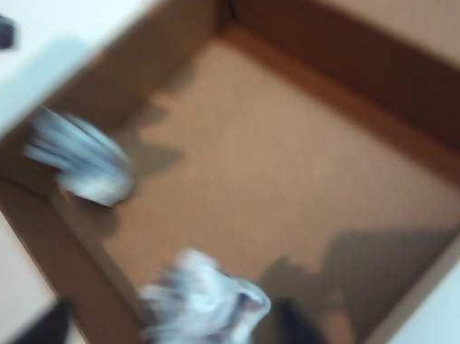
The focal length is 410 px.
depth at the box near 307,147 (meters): 0.241
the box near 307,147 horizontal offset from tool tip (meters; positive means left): -0.060
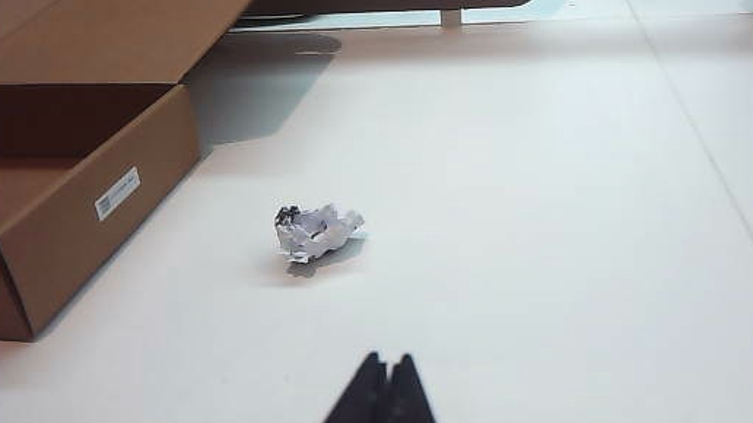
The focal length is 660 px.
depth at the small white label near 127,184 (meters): 0.407
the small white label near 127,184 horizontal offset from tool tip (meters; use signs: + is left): 0.196
